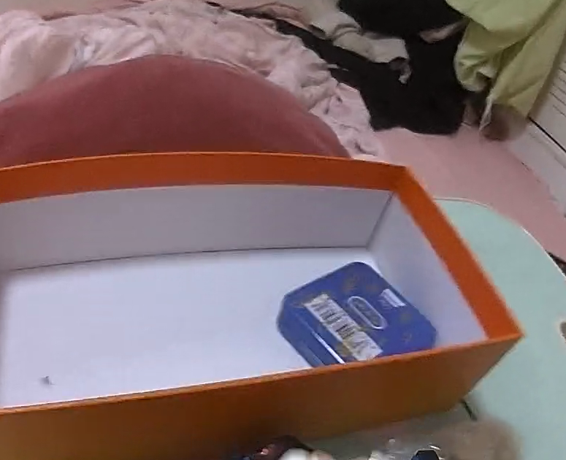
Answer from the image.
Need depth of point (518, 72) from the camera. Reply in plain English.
Measured from the camera, point (518, 72) is 41.1 in away.
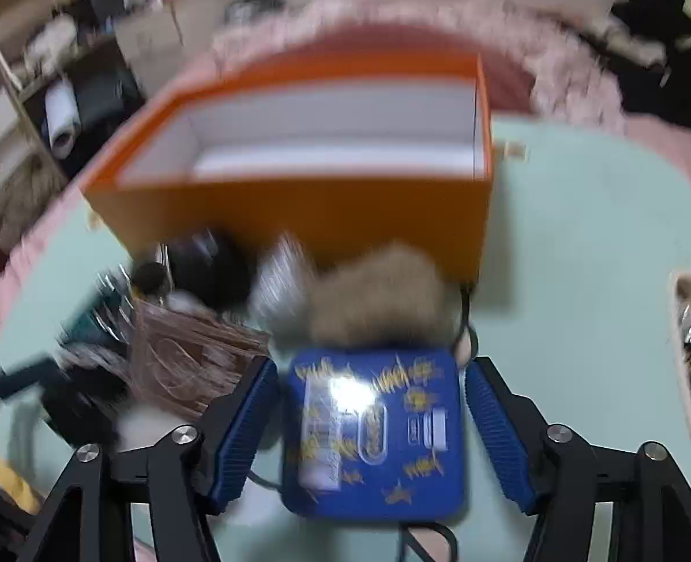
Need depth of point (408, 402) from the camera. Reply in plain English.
Measured from the camera, point (408, 402) is 4.6 in away.
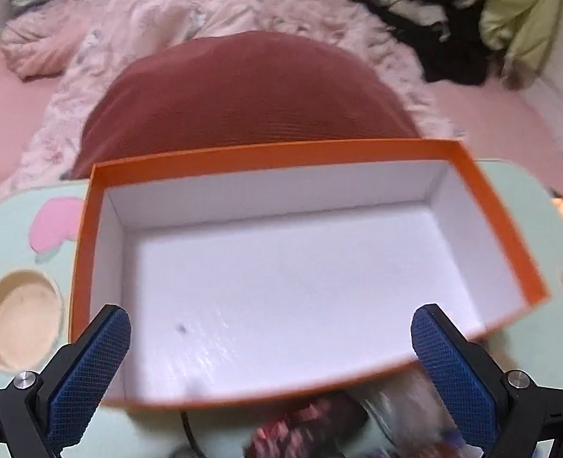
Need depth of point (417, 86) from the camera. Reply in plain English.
Measured from the camera, point (417, 86) is 27.2 in away.
